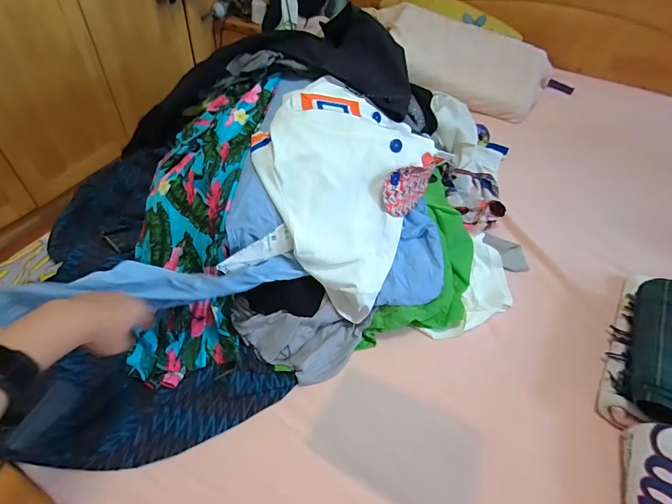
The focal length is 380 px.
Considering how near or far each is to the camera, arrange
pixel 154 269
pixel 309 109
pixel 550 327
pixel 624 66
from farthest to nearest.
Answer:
pixel 624 66 > pixel 550 327 > pixel 309 109 > pixel 154 269

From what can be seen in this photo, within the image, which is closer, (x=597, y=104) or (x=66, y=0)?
(x=66, y=0)

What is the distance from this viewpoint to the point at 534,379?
738mm

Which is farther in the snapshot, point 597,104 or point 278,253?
point 597,104

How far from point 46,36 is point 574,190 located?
2111 mm

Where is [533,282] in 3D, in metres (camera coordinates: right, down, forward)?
(0.449, 0.071, 0.898)

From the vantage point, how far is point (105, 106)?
5.161 ft

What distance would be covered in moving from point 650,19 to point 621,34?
0.351 feet

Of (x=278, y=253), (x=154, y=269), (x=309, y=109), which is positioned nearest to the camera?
(x=154, y=269)

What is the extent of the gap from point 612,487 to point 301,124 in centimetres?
78.6

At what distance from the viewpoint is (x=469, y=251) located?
0.88 metres

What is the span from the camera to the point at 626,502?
0.60m

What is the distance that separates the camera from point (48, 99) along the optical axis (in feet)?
4.44

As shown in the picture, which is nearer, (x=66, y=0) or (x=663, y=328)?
(x=663, y=328)

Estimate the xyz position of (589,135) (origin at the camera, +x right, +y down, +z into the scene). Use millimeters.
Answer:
(1016, -468, 1596)

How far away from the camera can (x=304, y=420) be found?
2.331ft

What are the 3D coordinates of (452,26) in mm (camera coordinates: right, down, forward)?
(413, -810, 1392)

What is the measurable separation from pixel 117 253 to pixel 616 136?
1773 millimetres

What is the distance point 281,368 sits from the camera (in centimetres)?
69.1

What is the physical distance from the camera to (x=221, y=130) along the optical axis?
70.7 cm

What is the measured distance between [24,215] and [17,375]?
4.643ft

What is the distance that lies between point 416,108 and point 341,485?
0.89 metres

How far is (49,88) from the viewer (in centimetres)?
134.5
